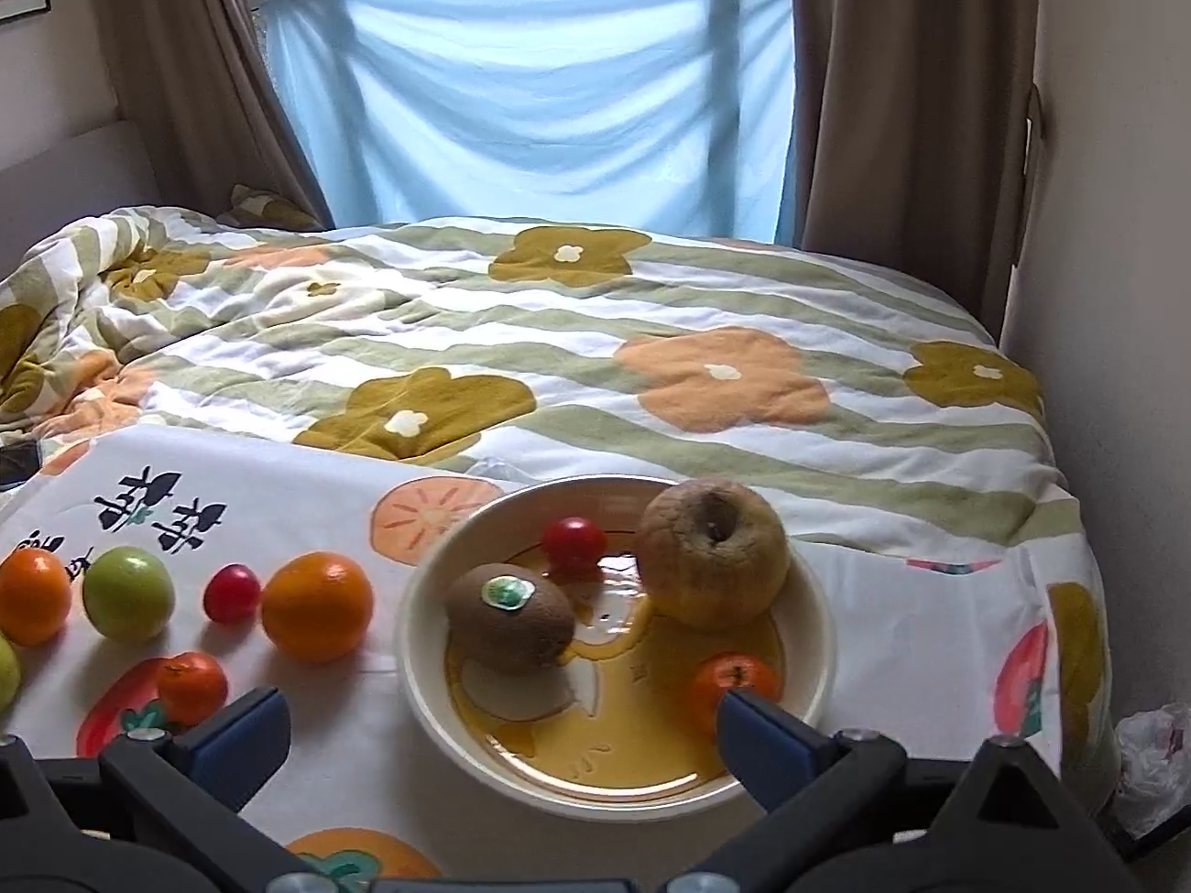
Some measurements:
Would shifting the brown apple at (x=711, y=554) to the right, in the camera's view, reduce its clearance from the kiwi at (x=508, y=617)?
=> no
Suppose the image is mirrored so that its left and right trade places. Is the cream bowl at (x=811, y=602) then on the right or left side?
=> left
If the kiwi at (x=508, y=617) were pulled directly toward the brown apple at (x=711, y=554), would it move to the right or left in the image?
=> right
